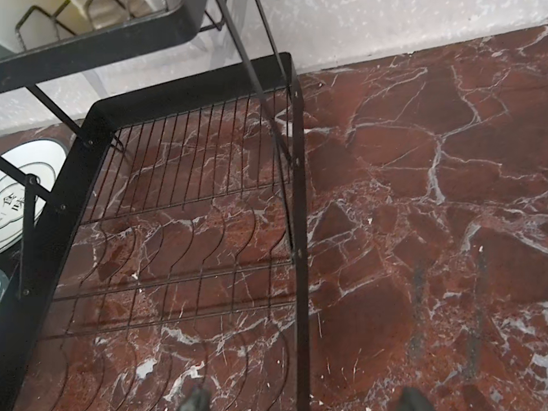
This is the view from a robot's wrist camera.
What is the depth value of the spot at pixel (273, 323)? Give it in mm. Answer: 359 mm
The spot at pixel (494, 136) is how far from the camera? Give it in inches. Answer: 15.1 in
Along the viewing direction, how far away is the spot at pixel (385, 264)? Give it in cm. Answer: 35.2 cm
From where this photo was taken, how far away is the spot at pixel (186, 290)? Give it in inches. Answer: 16.1 in
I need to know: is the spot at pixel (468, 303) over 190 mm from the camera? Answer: yes
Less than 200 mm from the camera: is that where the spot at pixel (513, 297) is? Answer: no
